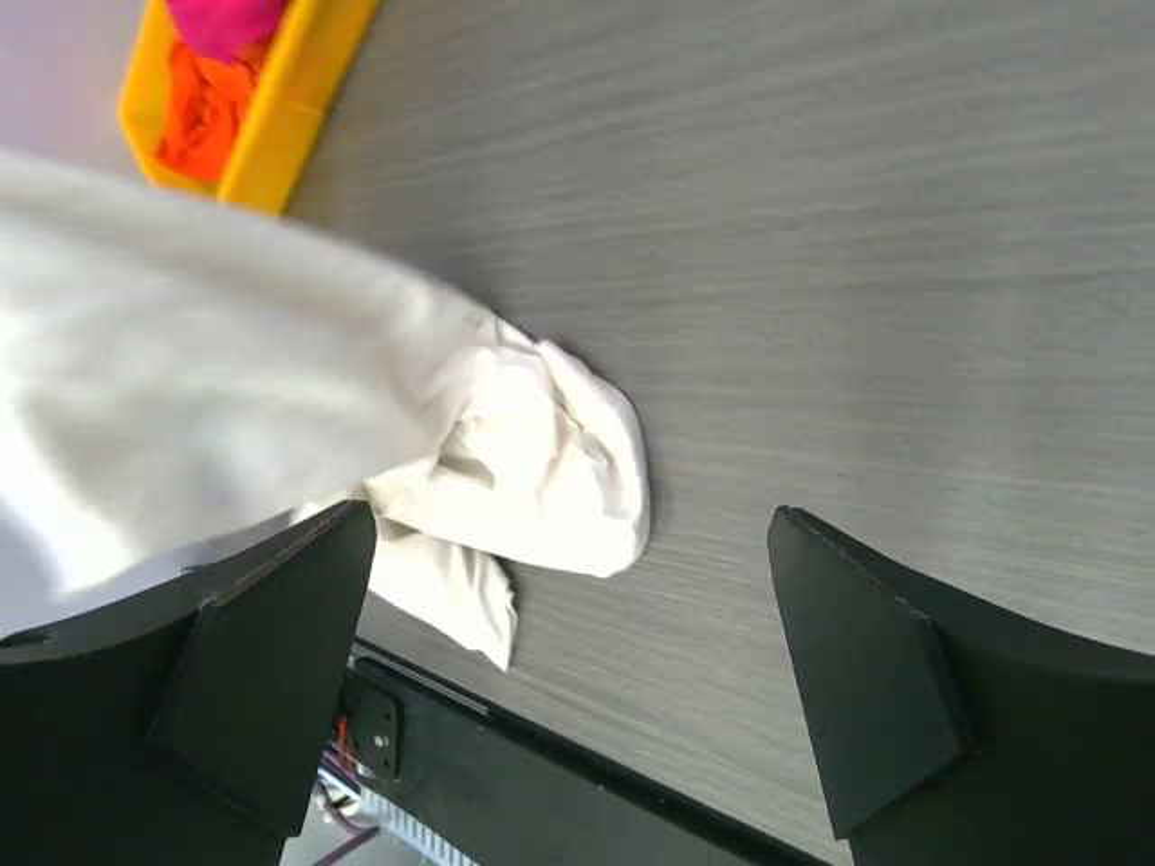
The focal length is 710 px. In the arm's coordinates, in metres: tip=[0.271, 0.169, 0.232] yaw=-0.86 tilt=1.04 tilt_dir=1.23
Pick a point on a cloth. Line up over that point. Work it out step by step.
Cloth: pixel (443, 423)
Where the gripper would land: (887, 462)
Error right in the picture ≈ -0.249 m
Error up in the picture ≈ 0.014 m
Picture right, in the arm's axes = (cos(yaw), sin(yaw)) = (cos(-0.86), sin(-0.86)) = (0.652, -0.758)
Picture up, in the arm's axes = (-sin(yaw), cos(yaw)) = (0.758, 0.652)
Move = error right · picture right + error up · picture up = -0.249 · (0.652, -0.758) + 0.014 · (0.758, 0.652) = (-0.152, 0.198) m
Goal = tip + move = (0.271, 0.169) + (-0.152, 0.198) = (0.119, 0.367) m
Distance to move = √((-0.152)² + 0.198²) = 0.250 m
Lined up already (within 0.02 m)? 0.250 ≥ 0.02, so no
